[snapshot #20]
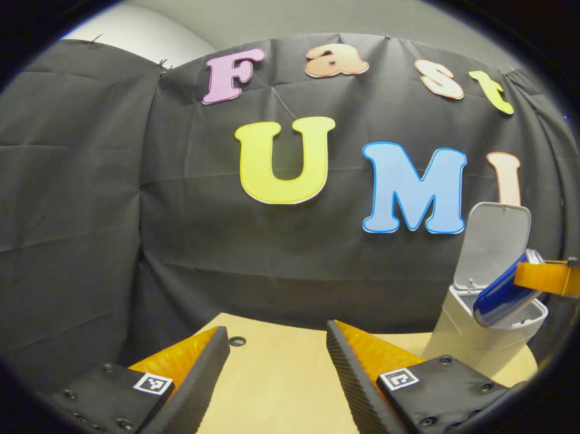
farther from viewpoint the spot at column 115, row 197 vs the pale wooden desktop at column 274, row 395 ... spot at column 115, row 197
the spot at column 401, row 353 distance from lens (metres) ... 0.084
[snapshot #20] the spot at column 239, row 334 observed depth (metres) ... 0.621
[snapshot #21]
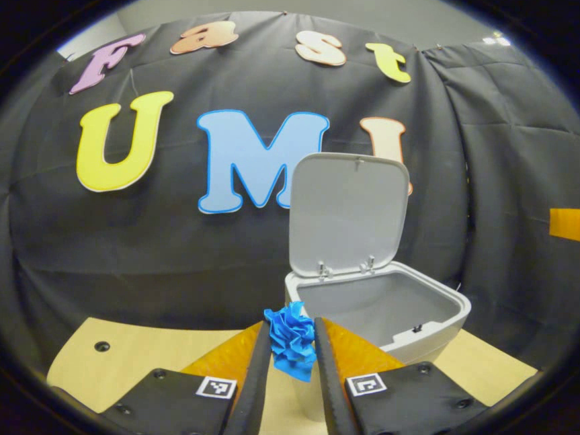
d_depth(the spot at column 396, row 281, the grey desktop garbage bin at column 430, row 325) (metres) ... 0.197
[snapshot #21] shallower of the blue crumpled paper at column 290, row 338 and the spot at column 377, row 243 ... blue crumpled paper at column 290, row 338
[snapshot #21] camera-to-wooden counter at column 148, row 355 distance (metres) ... 0.367
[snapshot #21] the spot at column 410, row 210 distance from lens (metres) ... 0.783
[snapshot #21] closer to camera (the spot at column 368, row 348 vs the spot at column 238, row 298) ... spot at column 368, row 348
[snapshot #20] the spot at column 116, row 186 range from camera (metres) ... 0.729
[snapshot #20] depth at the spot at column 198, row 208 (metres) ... 0.839
